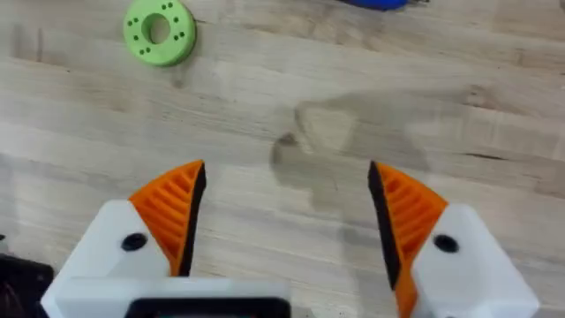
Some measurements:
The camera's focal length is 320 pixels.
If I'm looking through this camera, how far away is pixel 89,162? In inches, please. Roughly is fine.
18 in
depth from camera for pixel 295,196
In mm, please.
437 mm
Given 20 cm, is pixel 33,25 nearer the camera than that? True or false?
False
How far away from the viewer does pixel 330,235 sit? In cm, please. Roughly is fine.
44 cm
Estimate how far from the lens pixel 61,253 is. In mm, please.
478 mm
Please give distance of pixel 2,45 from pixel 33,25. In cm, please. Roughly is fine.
5 cm
